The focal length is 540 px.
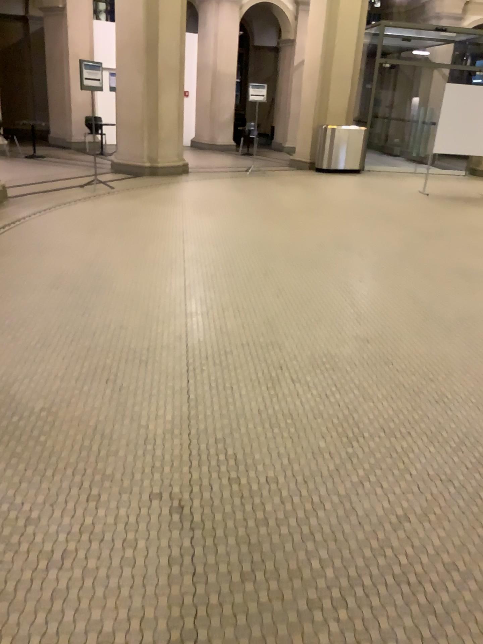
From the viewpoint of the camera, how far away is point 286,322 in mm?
3838

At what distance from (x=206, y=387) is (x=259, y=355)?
53 cm

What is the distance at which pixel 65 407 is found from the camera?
104 inches

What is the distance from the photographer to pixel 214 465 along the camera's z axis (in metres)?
2.30

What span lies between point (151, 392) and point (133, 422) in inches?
11.7

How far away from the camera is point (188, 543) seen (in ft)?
6.17

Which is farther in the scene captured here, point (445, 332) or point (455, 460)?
point (445, 332)

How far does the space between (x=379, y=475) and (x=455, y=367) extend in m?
1.31

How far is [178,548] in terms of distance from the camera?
73.1 inches

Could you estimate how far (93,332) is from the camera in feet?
11.4

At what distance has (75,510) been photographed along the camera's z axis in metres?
1.99

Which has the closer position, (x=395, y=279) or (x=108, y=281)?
(x=108, y=281)

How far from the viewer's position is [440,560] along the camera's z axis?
1886 mm

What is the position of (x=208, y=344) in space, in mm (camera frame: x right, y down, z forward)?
(-201, 189, 3422)

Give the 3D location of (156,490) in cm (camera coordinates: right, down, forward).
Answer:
(-33, 69, 212)

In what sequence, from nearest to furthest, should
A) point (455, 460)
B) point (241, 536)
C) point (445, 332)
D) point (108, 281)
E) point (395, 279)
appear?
1. point (241, 536)
2. point (455, 460)
3. point (445, 332)
4. point (108, 281)
5. point (395, 279)

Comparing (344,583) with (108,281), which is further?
(108,281)

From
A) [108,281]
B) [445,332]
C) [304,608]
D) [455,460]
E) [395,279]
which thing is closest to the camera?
[304,608]

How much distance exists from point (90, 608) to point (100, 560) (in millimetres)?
181

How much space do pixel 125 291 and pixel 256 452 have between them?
2190mm

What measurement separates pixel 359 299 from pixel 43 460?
2846mm

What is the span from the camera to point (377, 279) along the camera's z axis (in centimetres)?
484

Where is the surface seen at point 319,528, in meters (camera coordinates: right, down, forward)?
(0.29, 0.79, 1.98)
